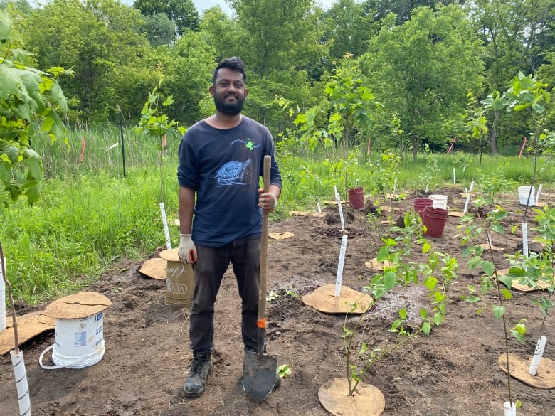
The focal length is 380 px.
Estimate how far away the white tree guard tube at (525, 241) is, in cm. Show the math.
Edge pixels: (524, 221), (525, 256)
Real size ~ 37.3 cm
Size in pixels = sqrt((525 - 524)**2 + (256 - 221)**2) = 35 px
Distance from the camera = focal length * real size / size in pixels = 380 * 37.3 / 35 = 405.0 cm
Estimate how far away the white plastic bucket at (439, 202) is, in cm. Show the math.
Edge pixels: (428, 197), (447, 197)
Real size ~ 33.2 cm
Size in pixels = 447 - 428 = 19 px
Distance from the camera = focal length * real size / size in pixels = 380 * 33.2 / 19 = 664.0 cm
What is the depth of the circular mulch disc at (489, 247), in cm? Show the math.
Edge pixels: (477, 244), (503, 250)
Real size ~ 36.2 cm
Size in pixels = sqrt((503 - 477)**2 + (250 - 244)**2) = 27 px
Distance from the camera = focal length * real size / size in pixels = 380 * 36.2 / 27 = 509.5 cm
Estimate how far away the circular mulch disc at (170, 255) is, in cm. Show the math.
Edge pixels: (159, 254), (178, 254)
Real size ~ 18.4 cm
Size in pixels = 178 - 159 = 19 px
Distance from the camera = focal length * real size / size in pixels = 380 * 18.4 / 19 = 368.0 cm
